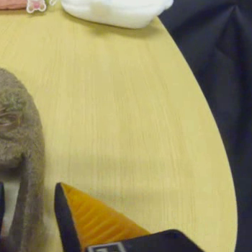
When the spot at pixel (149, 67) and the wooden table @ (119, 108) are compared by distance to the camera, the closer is the wooden table @ (119, 108).
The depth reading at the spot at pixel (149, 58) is 35cm.
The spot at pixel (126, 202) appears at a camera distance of 19cm.
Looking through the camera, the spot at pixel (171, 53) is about 39cm away.
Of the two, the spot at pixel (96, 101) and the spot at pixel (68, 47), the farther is the spot at pixel (68, 47).
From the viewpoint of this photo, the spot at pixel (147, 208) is 19cm away.
